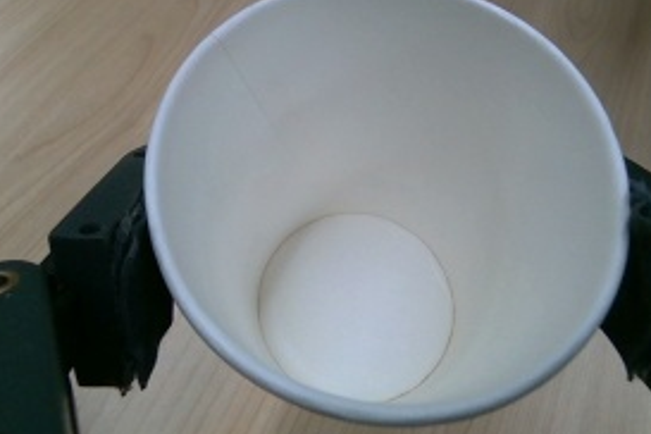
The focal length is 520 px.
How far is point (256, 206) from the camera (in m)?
0.12
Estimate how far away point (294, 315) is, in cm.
12.8
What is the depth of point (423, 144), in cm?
11.7
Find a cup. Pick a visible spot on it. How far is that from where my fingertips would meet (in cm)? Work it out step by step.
Where the fingertips would meet: at (360, 173), depth ≈ 11.2 cm
Cup: at (387, 177), depth ≈ 13.0 cm
Ahead = object depth - fingertip depth = 13.0 - 11.2 = 1.8 cm
Right of the fingertips ≈ 0.8 cm
Down from the fingertips ≈ 0.1 cm
Total distance = sqrt(ahead^2 + right^2 + down^2) = sqrt(1.8^2 + 0.8^2 + 0.1^2) = 2.0 cm
